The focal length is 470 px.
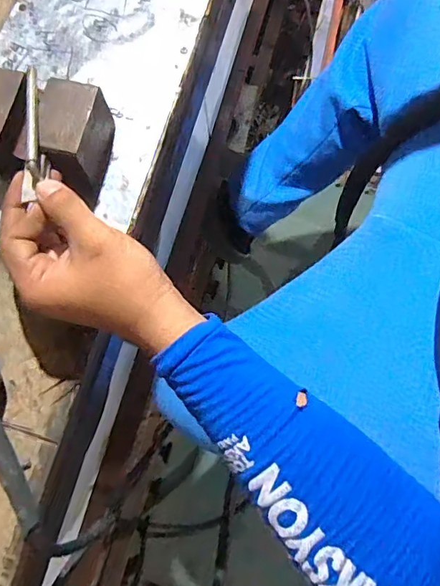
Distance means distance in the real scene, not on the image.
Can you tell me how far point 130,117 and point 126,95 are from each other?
0.023 m

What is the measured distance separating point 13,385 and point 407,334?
1.129ft

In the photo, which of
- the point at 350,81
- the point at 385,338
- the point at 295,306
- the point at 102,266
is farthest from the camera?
the point at 350,81

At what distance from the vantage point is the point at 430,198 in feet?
1.593

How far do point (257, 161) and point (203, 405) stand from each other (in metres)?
0.539

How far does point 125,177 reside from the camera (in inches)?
15.45

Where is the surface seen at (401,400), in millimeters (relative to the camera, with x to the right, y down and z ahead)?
(161, 91, 446)

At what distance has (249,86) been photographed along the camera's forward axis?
45.89 inches

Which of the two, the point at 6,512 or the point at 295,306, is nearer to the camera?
the point at 6,512

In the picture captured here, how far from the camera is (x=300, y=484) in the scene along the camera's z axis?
1.045 ft

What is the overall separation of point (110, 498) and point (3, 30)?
22.48 inches

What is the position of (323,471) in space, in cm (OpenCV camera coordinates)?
(6.5, 11.1, 32.4)

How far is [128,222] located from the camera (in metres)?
0.386

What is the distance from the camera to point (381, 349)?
460 mm

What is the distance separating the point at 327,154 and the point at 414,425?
1.383ft

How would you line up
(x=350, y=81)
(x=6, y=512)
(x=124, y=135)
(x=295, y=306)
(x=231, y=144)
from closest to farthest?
(x=6, y=512) < (x=124, y=135) < (x=295, y=306) < (x=350, y=81) < (x=231, y=144)

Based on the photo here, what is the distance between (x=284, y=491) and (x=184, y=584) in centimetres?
89.3

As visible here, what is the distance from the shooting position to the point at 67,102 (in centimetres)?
33.5

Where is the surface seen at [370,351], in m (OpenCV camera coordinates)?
(0.141, 0.051, 0.464)

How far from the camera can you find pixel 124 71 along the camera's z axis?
0.405 meters

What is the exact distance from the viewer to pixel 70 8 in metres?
0.418

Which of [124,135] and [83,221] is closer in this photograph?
[83,221]

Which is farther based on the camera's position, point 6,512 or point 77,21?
point 77,21
